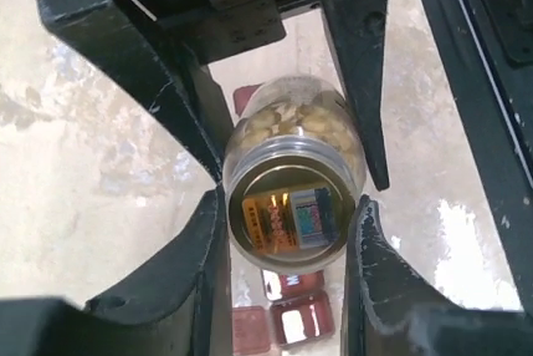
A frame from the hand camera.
Measure how far the bottle at pixel (296, 166) is from the gripper's fingertips.
Answer: Around 18 millimeters.
